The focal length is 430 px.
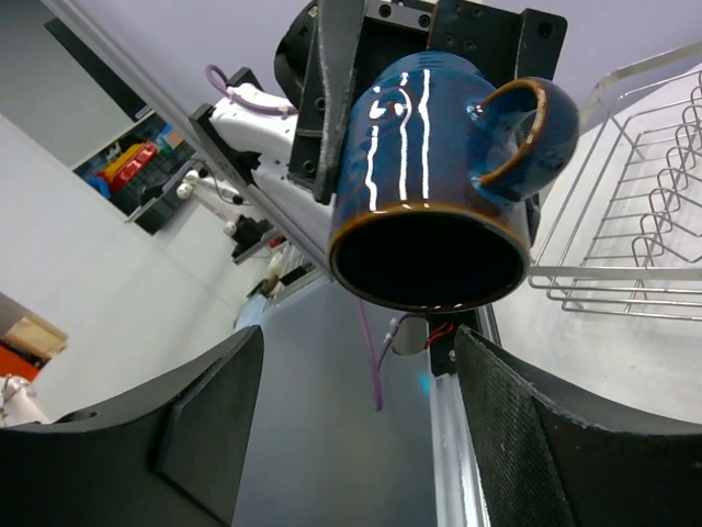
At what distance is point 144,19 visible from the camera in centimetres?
64.0

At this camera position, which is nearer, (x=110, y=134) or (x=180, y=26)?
(x=180, y=26)

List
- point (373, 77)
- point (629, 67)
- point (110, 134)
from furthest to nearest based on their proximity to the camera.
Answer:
point (110, 134) → point (629, 67) → point (373, 77)

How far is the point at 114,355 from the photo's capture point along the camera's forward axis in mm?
2302

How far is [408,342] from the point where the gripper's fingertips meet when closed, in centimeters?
45.4

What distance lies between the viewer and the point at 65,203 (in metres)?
2.379

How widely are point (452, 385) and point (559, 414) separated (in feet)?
1.436

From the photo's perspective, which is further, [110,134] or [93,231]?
[110,134]

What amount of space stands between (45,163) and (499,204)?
9.655 feet

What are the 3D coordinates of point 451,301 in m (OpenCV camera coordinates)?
(0.031, 0.010, 0.146)

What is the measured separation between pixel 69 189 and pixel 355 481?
2.626m

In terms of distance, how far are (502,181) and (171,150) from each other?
3333 mm

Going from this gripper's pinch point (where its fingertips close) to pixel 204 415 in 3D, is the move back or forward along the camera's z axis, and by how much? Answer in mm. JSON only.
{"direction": "back", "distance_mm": 56}

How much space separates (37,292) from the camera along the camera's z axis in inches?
84.28

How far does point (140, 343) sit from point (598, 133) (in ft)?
8.125

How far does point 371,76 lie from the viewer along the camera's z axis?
22.0 cm

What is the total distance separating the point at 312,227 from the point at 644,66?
1.832 feet

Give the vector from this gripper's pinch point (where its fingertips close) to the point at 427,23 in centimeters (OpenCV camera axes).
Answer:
(3.4, -13.9, 6.0)

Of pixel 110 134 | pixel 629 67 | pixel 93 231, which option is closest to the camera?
pixel 629 67

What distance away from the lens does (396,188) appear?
117 mm

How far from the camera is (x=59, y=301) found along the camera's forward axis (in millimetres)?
2196

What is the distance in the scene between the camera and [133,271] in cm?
252.6

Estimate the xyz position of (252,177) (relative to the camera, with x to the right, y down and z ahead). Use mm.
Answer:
(-136, -118, 549)

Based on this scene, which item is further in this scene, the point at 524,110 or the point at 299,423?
the point at 299,423

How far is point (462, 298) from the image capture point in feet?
0.474

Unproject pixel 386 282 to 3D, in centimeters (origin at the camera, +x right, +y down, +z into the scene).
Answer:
(0.9, 0.4, 15.2)

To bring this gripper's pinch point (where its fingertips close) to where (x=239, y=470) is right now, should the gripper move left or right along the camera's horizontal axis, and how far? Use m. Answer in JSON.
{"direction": "left", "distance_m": 0.032}
